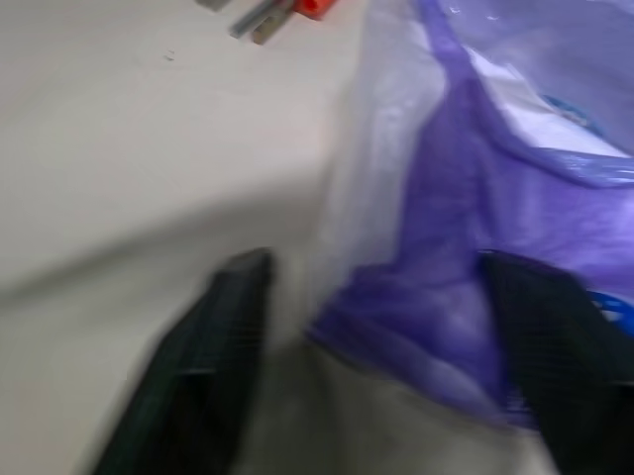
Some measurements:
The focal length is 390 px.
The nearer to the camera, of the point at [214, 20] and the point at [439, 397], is the point at [439, 397].
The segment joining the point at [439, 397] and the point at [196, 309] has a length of 5.3 cm.
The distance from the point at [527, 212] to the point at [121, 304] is 11.2 cm.
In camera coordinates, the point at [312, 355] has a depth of 8.6 cm.
